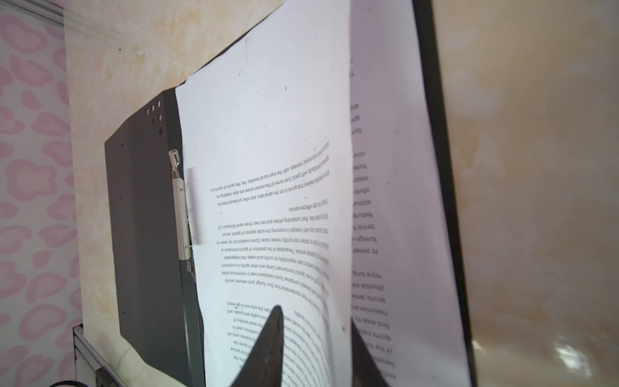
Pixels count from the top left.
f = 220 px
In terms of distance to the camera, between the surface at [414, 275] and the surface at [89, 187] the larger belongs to the surface at [89, 187].
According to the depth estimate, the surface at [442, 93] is 10 cm from the camera.
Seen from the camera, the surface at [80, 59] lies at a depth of 43 cm.
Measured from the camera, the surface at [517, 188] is 9 cm away.
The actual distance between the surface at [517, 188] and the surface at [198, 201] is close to 23 cm.
